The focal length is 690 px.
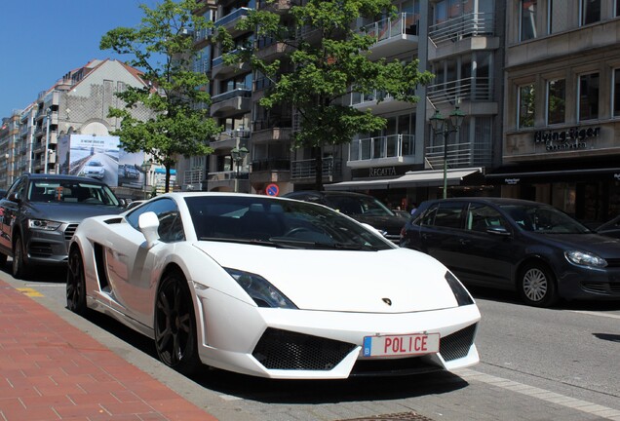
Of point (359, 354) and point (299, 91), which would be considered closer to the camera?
point (359, 354)

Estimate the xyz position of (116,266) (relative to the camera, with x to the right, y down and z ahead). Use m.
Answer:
(-1.70, 0.49, 6.09)

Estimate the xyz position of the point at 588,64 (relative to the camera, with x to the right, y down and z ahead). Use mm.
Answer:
(10192, -5337, 25391)

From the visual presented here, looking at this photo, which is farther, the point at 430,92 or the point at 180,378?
the point at 430,92

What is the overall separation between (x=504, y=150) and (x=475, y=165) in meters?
1.67

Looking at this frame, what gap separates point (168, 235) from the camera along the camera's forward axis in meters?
5.38

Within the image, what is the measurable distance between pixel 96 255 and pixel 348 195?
899 cm

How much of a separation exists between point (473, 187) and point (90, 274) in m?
25.2

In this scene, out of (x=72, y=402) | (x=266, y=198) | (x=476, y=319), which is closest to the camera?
(x=72, y=402)

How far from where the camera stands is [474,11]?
30.9 m

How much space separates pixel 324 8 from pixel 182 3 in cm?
1249

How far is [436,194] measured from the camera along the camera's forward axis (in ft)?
107

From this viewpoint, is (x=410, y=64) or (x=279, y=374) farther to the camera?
(x=410, y=64)

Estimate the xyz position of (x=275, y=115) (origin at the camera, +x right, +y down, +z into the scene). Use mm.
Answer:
(-2365, -6495, 47375)

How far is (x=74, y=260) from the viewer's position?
7316mm

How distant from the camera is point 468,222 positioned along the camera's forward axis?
36.4 feet

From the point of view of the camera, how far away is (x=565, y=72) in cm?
2630

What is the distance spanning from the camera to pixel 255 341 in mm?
4066

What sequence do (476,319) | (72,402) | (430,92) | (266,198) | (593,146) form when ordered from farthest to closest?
(430,92), (593,146), (266,198), (476,319), (72,402)

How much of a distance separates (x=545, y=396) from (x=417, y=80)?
23.9 meters

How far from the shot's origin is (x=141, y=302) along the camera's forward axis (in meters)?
5.44

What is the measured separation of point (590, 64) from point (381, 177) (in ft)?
42.9

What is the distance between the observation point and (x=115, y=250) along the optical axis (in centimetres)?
616
